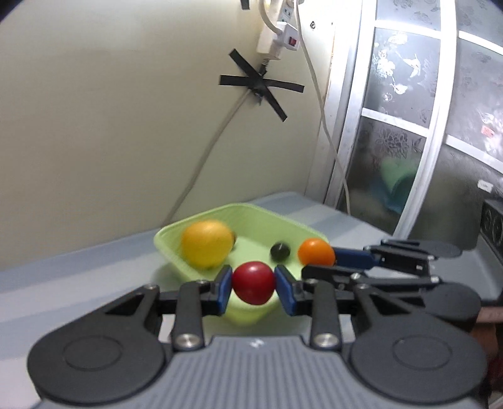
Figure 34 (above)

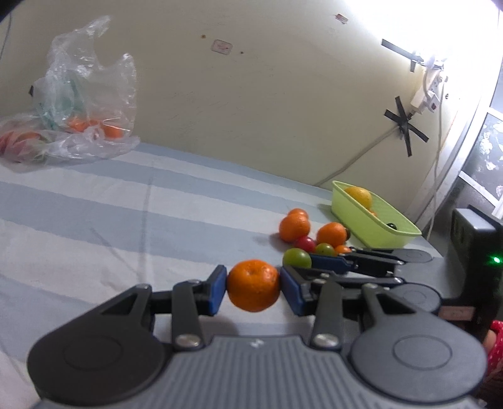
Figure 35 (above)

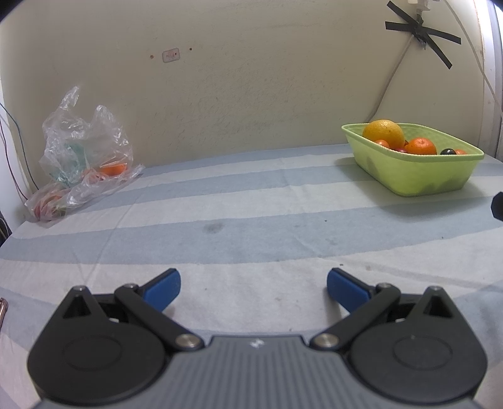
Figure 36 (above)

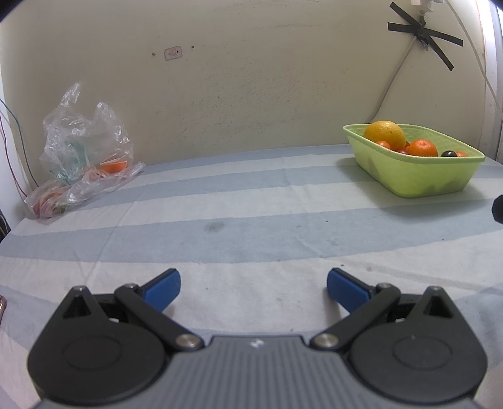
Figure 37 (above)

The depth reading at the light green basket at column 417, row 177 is 20 cm.
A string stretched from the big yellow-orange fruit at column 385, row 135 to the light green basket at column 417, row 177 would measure 10 cm.
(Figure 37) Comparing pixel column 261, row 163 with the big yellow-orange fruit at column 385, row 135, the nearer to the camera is the big yellow-orange fruit at column 385, row 135.
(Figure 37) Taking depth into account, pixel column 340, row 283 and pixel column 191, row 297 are 10 cm apart.
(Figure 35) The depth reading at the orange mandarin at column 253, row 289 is 14 cm.
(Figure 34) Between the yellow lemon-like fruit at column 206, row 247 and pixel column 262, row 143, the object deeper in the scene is pixel column 262, row 143.
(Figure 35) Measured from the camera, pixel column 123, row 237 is 19 cm away.
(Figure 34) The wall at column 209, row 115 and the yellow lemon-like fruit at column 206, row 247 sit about 24 cm from each other.
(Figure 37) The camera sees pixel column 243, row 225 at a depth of 22 cm.
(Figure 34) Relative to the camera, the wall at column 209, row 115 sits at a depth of 37 cm.
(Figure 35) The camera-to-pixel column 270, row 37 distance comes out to 35 cm.
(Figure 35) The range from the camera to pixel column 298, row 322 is 19 cm.
